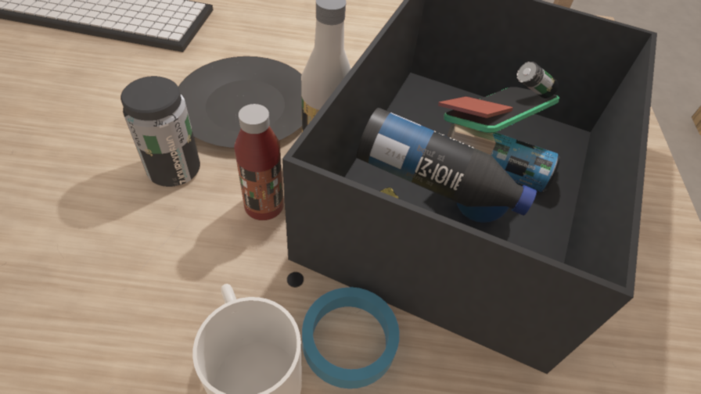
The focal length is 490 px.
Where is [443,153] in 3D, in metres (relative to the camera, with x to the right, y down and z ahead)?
(0.096, -0.045, 0.508)

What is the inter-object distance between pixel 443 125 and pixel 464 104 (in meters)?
0.154

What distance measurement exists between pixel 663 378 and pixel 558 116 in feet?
1.262

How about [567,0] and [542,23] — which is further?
[567,0]

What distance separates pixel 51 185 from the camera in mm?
605

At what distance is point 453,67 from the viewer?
29.56 inches

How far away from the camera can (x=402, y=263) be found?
0.467 m

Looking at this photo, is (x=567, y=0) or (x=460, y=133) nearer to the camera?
(x=460, y=133)

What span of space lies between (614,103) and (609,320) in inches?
11.43

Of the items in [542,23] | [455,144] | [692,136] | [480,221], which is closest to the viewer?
[455,144]

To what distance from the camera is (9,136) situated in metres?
0.650

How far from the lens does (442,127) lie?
2.347 ft

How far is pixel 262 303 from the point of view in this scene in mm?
427

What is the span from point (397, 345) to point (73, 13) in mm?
747

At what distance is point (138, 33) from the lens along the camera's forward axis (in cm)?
78.5

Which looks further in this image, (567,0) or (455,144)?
(567,0)

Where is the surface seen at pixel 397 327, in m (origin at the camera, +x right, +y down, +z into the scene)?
(0.048, 0.132, 0.495)

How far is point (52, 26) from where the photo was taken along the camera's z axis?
79.8 cm

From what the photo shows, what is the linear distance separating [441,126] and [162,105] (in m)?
0.386

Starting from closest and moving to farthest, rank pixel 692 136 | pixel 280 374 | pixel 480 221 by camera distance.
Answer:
pixel 280 374, pixel 480 221, pixel 692 136

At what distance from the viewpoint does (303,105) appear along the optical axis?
56.7cm

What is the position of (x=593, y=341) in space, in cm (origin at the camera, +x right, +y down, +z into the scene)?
(26.1, 15.5, 52.5)

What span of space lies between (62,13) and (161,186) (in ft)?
1.360
